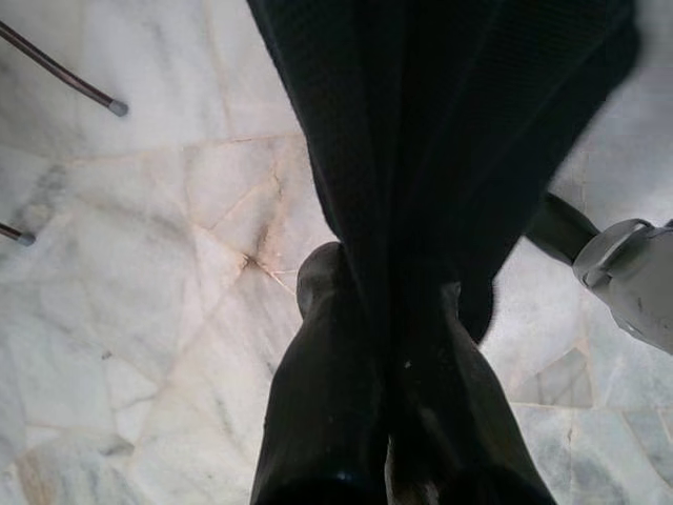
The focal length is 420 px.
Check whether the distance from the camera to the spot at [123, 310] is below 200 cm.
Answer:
Yes
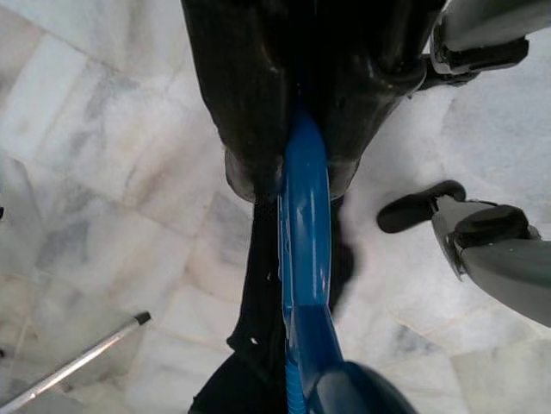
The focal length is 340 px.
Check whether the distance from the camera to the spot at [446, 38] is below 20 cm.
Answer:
No
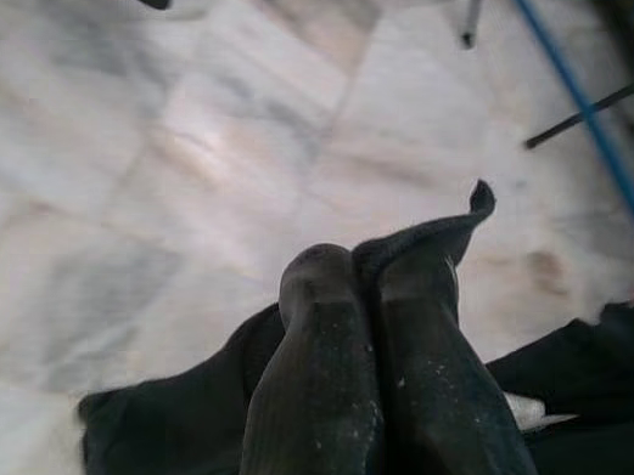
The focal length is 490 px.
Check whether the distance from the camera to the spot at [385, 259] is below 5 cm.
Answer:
No
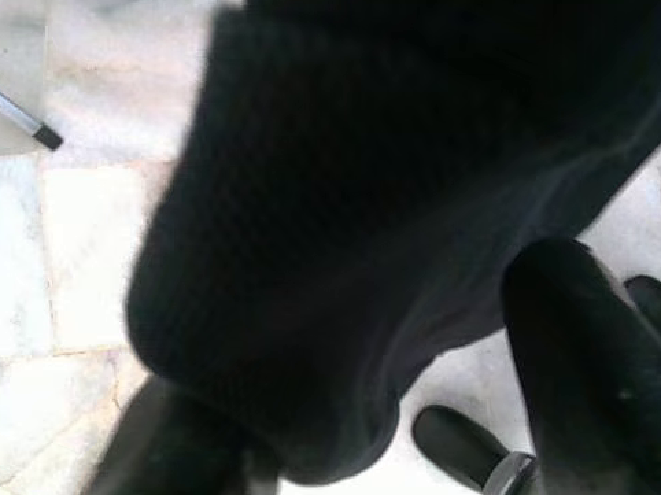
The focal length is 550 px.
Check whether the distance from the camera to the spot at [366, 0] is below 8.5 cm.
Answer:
Yes
